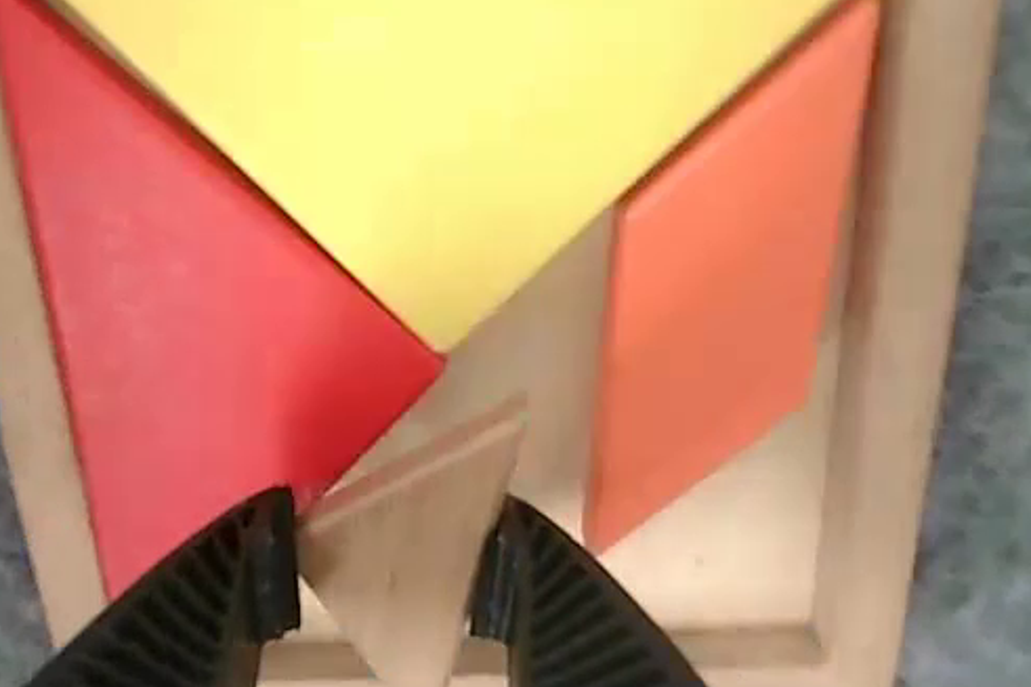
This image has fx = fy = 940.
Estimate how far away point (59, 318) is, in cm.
12.8
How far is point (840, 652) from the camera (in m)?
0.144
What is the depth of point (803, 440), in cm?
13.6
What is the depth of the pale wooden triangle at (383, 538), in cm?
13.2
